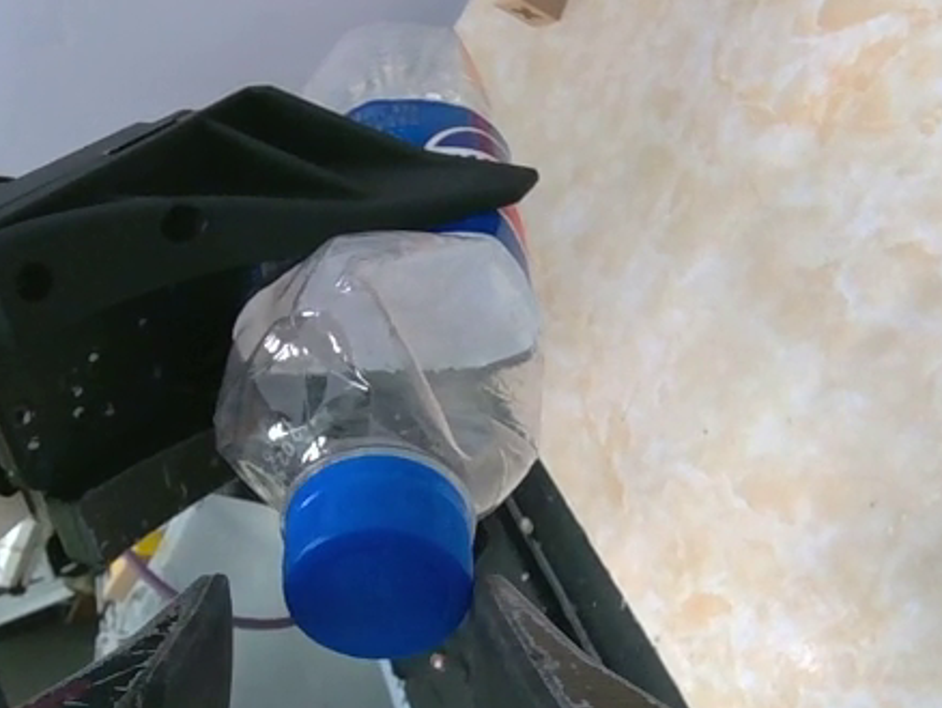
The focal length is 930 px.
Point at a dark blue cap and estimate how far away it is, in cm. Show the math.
Location: (377, 554)
Endpoints: (377, 455), (377, 657)
Apparent size = 657 − 455 = 202 px
Real size ≈ 3.1 cm
Depth = focal length × real size ÷ apparent size = 930 × 3.1 ÷ 202 = 14.3 cm
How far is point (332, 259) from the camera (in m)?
0.180
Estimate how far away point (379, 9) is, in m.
0.699
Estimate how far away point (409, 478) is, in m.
0.146
